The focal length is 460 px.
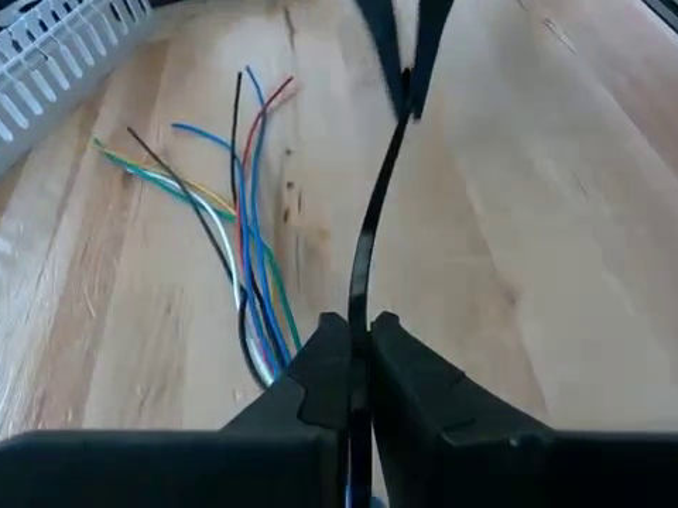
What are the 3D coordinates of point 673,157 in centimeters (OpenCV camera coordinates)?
(15.8, -4.6, 22.5)

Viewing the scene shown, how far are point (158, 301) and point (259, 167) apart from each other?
0.095 meters

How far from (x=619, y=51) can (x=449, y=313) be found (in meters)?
0.205

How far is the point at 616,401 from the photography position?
0.546ft

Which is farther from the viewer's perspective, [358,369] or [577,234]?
[577,234]

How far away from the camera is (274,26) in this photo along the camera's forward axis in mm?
358

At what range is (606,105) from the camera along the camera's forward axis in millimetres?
252

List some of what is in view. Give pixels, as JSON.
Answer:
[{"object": "black zip tie", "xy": [355, 304]}]

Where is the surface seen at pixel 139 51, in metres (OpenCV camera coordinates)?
(-0.167, -0.170, 0.372)

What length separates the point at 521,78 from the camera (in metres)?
0.276

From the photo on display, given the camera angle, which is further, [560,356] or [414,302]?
[414,302]

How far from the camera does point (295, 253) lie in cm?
22.3

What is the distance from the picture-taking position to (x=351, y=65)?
0.310m

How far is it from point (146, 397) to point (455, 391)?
0.161m

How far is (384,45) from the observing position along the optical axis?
0.233 meters

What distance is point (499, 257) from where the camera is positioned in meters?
0.206

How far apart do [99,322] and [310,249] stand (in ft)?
0.356

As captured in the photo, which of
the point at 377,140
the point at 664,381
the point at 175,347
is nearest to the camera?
the point at 664,381
